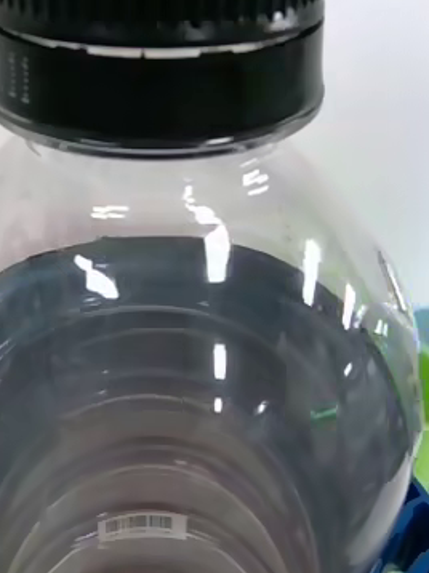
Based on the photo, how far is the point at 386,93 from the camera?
49.1 centimetres

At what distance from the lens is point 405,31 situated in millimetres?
476

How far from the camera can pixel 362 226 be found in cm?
52.1

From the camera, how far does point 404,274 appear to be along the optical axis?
573 mm

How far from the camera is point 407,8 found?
469 mm

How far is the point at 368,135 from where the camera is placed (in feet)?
1.64
